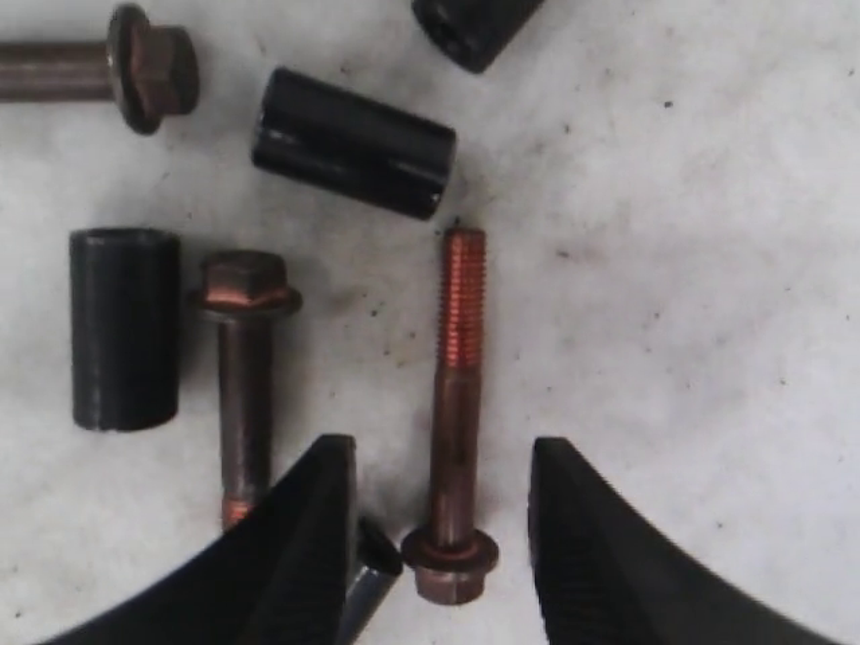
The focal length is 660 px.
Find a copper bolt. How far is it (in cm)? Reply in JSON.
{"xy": [458, 429], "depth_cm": 13.3}
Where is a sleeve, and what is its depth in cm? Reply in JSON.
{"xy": [124, 329], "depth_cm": 11.4}
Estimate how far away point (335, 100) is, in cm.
11.5
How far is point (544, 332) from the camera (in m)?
0.142
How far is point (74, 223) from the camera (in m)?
0.124
